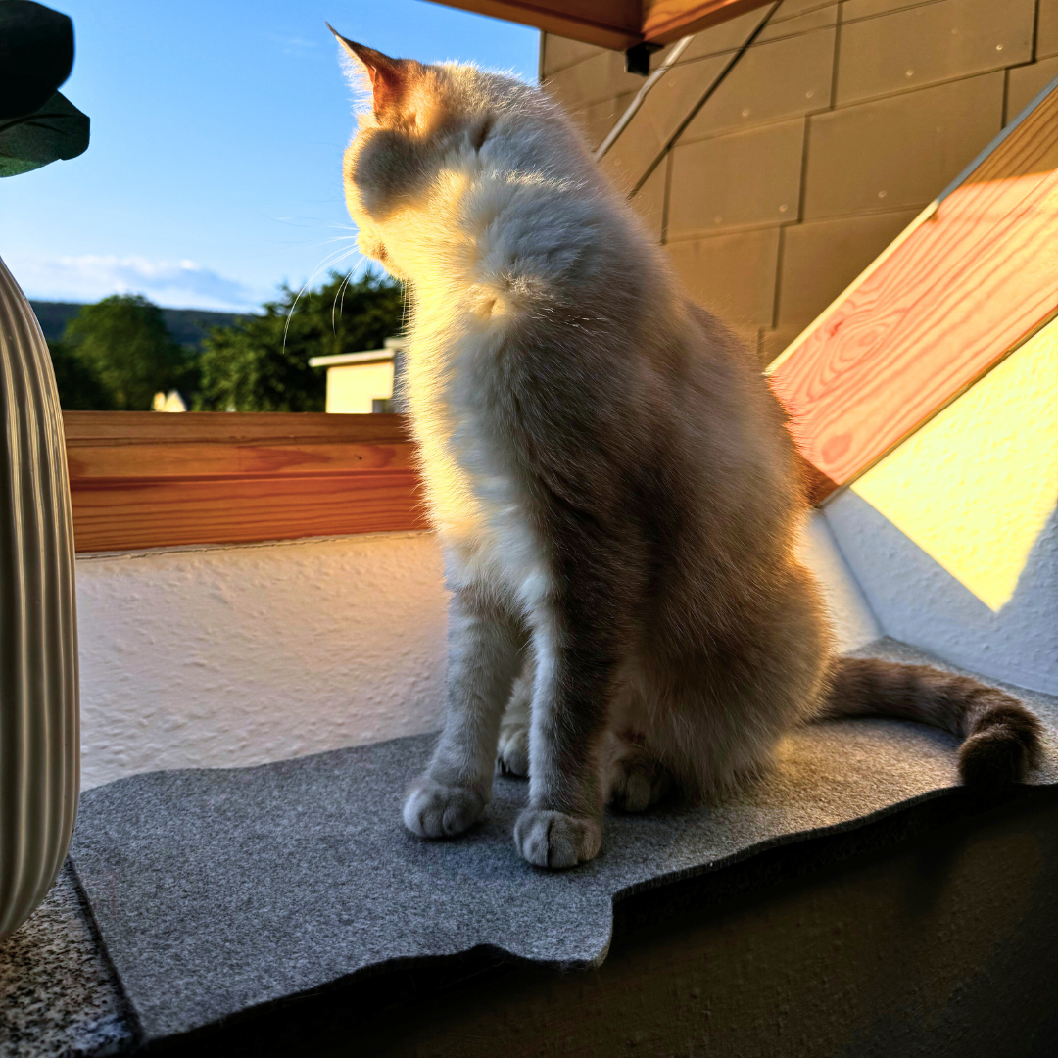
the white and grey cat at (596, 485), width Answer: around 0.191m
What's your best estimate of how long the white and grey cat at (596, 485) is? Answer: around 0.430m
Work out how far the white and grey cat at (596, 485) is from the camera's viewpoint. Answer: around 0.693m
